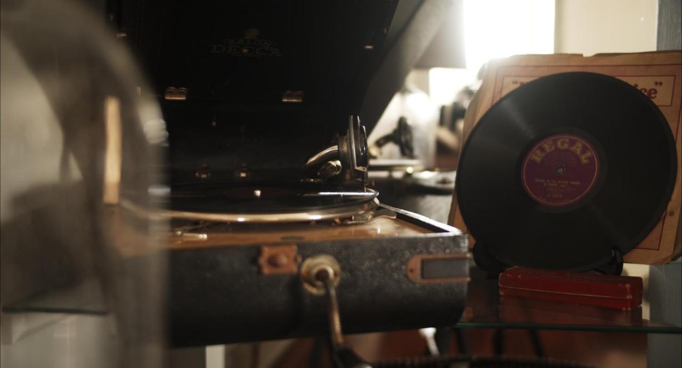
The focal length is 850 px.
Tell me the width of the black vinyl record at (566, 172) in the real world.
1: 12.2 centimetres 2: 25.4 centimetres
2
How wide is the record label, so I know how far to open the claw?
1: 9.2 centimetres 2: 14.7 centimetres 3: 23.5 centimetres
1
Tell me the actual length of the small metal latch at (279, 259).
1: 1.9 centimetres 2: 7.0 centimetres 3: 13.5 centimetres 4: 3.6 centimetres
4
